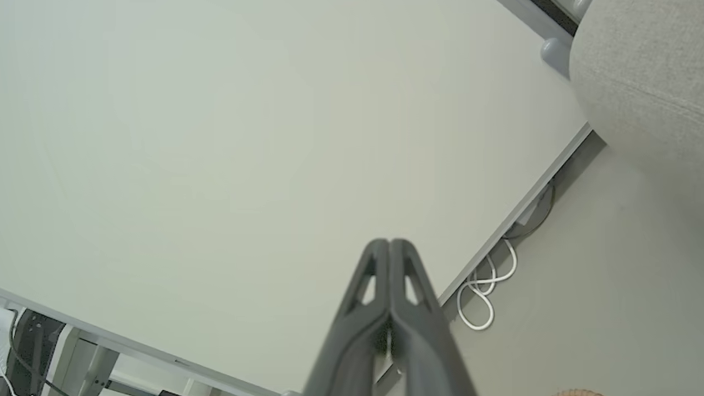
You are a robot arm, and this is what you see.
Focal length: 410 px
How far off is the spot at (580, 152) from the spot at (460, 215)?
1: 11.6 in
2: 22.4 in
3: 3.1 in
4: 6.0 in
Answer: 1: 11.6 in
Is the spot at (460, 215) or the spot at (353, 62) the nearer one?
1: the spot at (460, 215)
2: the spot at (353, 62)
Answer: 2: the spot at (353, 62)
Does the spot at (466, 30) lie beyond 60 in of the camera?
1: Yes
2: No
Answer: 2: No
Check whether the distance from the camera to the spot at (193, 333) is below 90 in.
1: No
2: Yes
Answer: 2: Yes
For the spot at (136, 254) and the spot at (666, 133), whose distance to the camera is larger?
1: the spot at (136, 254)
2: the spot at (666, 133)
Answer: 1: the spot at (136, 254)
